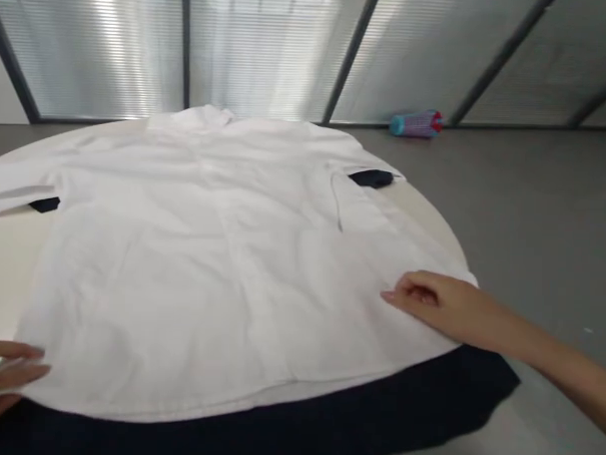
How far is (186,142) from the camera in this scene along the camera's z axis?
55.6 centimetres

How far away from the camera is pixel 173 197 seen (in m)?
0.441

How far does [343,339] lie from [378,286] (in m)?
0.095

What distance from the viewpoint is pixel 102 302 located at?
32.0cm

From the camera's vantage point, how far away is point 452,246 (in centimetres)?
53.4

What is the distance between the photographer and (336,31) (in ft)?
6.136

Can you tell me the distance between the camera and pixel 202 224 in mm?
428

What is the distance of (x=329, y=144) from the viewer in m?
0.662

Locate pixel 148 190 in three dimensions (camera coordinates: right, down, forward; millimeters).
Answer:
(-228, -67, 434)

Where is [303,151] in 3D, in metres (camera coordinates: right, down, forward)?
(0.003, -0.194, 0.616)

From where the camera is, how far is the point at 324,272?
413 millimetres

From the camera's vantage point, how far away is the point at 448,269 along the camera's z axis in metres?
0.485

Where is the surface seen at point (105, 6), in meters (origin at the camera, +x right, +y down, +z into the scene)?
(-1.843, -2.812, 2.235)

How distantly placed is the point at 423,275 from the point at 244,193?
0.852 feet

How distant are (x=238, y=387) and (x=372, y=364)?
0.398ft
